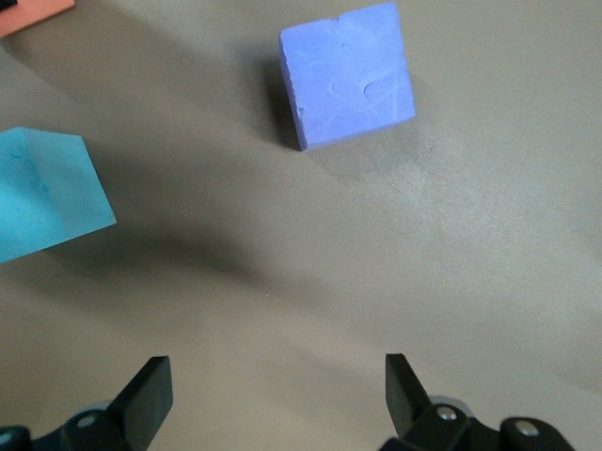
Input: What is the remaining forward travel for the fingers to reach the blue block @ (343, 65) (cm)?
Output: roughly 3.7 cm
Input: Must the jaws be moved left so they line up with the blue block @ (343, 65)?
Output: no
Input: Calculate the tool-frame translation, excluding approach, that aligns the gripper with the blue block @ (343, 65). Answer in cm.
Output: 3.2 cm right, then 13.9 cm up
